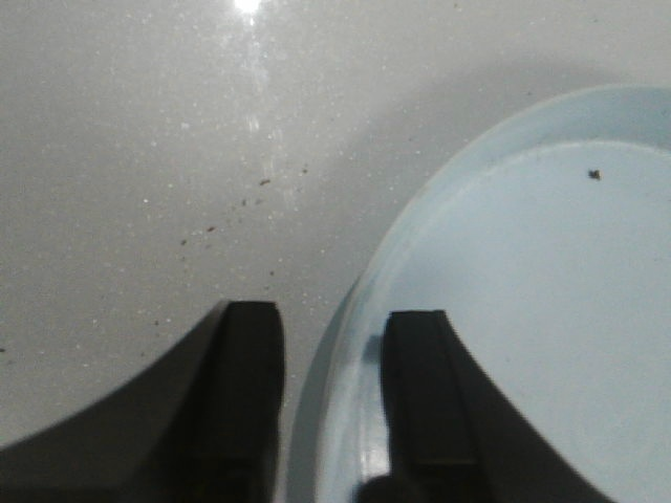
Of the spot at (190,432) and the spot at (478,221), the one sitting further away is the spot at (478,221).
The distance between the lens and the spot at (402,91) is 143 mm.
In this image, the depth of the spot at (433,421) is roughly 81 mm.
The distance of the spot at (547,146) from the spot at (478,221) is about 32 mm.
Between the spot at (433,421) and the spot at (402,91), the distance is 92 mm.
The spot at (91,323) lies at roughly 121 mm from the camera.
The estimated depth of the spot at (547,146) from the camera is 152 mm.
Taking depth into account, the spot at (190,432) and the spot at (91,323) are 57 mm apart.
